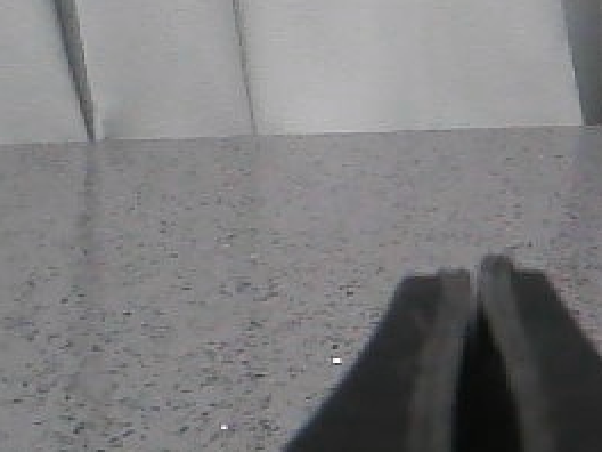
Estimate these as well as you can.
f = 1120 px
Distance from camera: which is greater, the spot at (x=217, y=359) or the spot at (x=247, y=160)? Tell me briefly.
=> The spot at (x=247, y=160), by depth.
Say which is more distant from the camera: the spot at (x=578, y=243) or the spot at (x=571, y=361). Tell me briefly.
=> It's the spot at (x=578, y=243).
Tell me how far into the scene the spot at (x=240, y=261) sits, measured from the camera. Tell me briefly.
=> Somewhere near 477 millimeters.
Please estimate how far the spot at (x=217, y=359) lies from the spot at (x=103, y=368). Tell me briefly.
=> About 37 millimeters, straight-line.
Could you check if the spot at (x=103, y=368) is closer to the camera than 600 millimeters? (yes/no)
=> yes
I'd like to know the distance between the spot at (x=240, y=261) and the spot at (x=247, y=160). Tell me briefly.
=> Roughly 138 millimeters.
